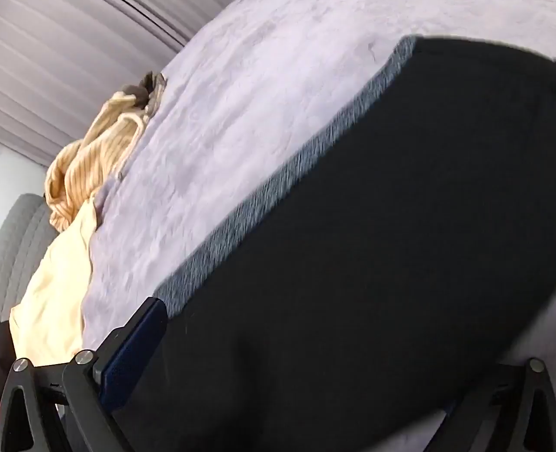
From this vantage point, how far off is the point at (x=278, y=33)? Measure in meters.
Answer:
It's roughly 0.284 meters from the lens.
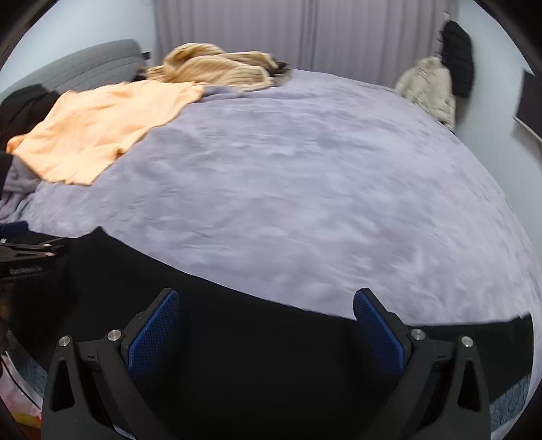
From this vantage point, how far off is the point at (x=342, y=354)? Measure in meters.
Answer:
It's roughly 0.116 meters from the lens.
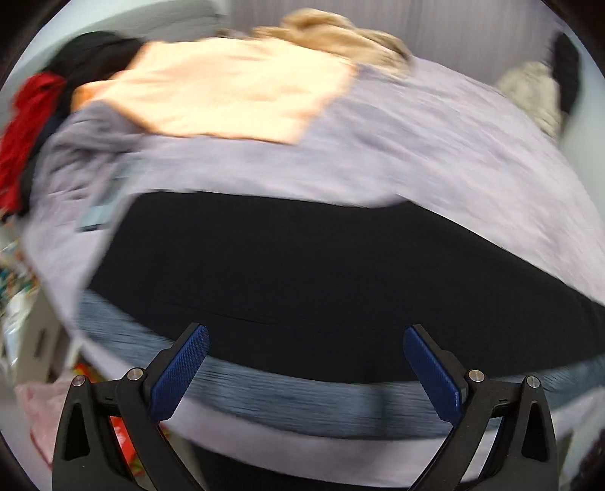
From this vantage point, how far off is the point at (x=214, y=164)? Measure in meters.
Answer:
It's roughly 0.249 meters from the lens.
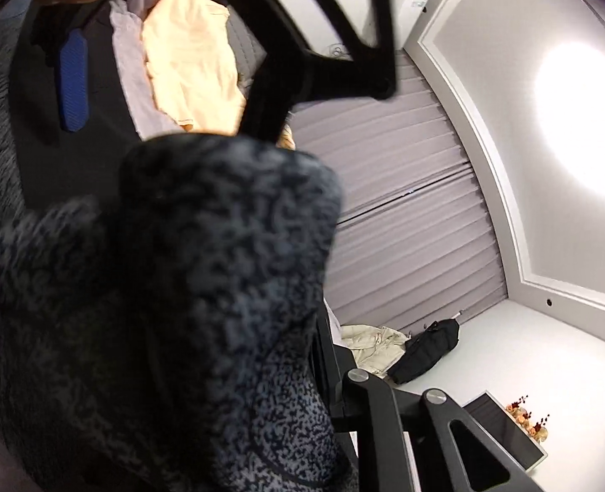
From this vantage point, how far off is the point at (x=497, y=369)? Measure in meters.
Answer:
It's roughly 1.317 meters from the lens.
